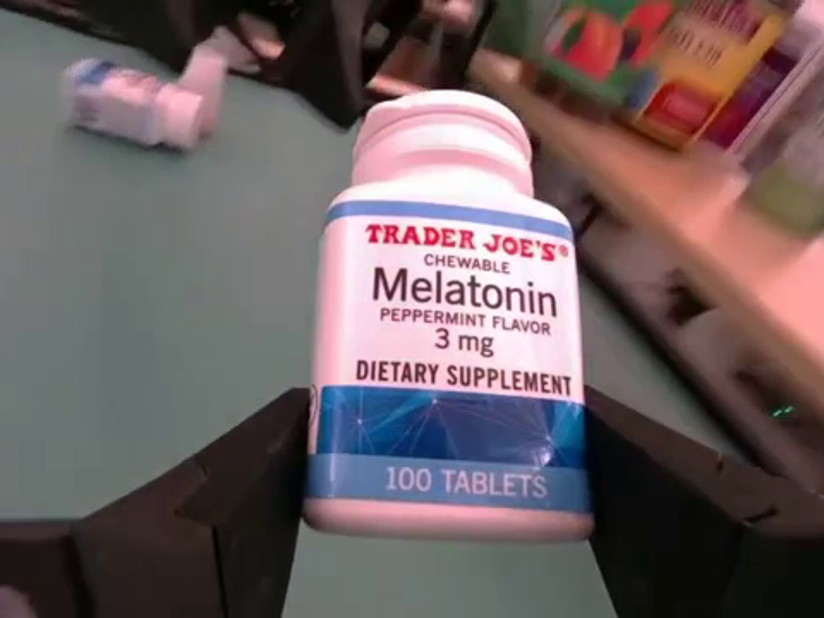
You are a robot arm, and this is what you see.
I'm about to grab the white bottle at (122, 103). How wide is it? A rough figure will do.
2 in
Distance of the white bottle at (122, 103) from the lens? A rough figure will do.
Looks like 15 in.
